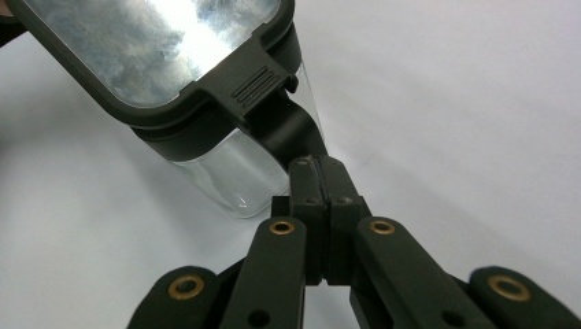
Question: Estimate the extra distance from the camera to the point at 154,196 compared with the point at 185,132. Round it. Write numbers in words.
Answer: four inches

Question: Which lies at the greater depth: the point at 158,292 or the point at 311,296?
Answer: the point at 311,296

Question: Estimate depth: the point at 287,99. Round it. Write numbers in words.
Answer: four inches

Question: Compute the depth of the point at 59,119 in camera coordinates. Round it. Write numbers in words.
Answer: eleven inches

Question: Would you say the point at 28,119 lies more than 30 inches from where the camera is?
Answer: no

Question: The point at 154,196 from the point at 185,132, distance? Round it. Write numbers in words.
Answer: five inches

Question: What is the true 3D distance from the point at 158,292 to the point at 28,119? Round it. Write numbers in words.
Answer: thirteen inches

